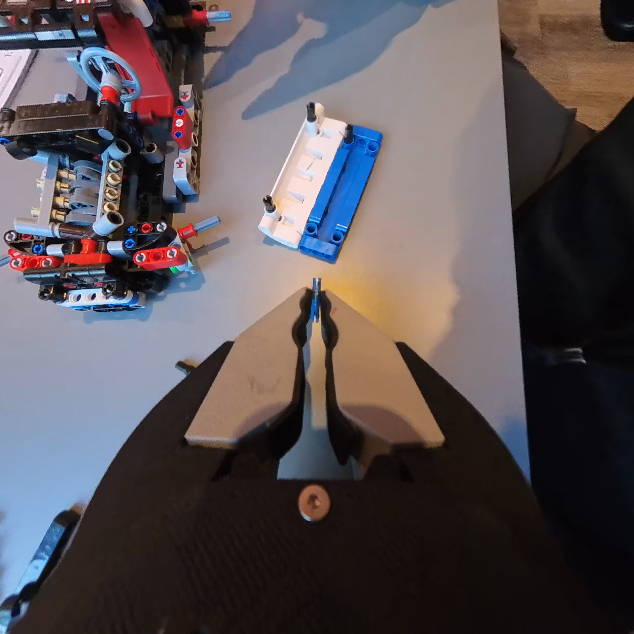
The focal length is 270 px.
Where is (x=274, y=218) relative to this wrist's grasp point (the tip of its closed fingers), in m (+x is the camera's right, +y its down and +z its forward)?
(-0.024, -0.042, 0.003)

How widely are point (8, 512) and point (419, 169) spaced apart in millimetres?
300

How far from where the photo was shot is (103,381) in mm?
150

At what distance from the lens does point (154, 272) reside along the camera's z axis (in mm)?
150

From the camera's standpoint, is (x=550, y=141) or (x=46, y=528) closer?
(x=46, y=528)

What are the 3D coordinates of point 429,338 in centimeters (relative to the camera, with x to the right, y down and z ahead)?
(6.3, 1.2, 14.9)

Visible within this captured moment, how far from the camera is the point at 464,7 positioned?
19.4cm

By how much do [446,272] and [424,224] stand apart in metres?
0.03

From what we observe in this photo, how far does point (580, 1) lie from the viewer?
1055 millimetres

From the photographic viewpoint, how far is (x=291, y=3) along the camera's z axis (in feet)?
0.66

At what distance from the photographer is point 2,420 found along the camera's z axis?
0.483 feet

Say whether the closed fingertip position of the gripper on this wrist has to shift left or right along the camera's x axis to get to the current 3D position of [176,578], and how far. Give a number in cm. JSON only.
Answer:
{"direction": "left", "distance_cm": 2.1}

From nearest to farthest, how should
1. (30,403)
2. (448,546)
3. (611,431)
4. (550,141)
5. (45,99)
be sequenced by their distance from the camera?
(448,546) → (611,431) → (30,403) → (45,99) → (550,141)

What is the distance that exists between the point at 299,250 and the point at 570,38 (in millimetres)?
1659

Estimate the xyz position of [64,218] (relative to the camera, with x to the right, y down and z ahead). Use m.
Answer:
(-0.129, -0.050, 0.136)

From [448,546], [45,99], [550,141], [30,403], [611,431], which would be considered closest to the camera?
[448,546]

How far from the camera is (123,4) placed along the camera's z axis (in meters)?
0.13

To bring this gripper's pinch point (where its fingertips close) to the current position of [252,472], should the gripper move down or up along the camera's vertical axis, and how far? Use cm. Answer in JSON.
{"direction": "down", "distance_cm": 4.8}

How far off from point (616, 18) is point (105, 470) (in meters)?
0.48

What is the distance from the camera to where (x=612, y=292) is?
0.436ft

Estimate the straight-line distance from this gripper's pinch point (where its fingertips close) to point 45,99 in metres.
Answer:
0.24

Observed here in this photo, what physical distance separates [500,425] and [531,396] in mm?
33

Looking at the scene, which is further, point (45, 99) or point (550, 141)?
point (550, 141)

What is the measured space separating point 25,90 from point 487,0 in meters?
0.34

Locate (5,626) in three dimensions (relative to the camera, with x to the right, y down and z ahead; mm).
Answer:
(-138, 137, 118)

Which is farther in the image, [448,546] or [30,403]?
[30,403]

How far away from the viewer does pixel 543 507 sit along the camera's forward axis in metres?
0.14
